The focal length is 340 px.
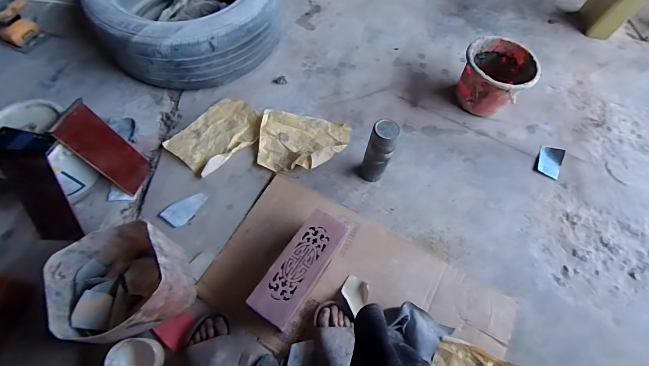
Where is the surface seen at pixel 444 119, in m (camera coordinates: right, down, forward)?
(0.394, -0.207, 1.114)

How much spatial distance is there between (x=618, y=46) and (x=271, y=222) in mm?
1486

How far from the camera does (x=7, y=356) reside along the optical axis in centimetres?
69.1

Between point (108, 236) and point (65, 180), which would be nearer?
point (108, 236)

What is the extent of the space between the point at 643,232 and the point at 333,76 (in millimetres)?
1029

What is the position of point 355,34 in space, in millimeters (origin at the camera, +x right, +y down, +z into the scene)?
(118, -555, 1267)

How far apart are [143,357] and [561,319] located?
97.3cm

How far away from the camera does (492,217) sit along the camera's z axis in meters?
0.954

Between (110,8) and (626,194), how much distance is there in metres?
1.579

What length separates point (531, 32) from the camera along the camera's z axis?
131.1cm

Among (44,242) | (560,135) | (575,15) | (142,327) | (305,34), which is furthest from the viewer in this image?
(575,15)

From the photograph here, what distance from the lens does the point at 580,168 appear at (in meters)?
1.039

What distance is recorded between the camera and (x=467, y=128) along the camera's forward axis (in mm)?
1104

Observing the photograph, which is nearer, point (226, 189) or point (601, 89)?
point (226, 189)

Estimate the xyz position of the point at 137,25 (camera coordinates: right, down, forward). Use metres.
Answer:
(-0.515, -0.434, 0.933)

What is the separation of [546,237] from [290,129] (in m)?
0.790

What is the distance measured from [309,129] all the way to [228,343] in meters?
0.622

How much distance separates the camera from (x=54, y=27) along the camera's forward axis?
47.12 inches

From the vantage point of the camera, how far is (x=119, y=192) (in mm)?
927

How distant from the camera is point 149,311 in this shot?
0.637m

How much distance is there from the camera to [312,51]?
119.4 centimetres

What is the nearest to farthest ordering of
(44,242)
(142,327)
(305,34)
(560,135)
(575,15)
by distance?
(142,327) < (44,242) < (560,135) < (305,34) < (575,15)
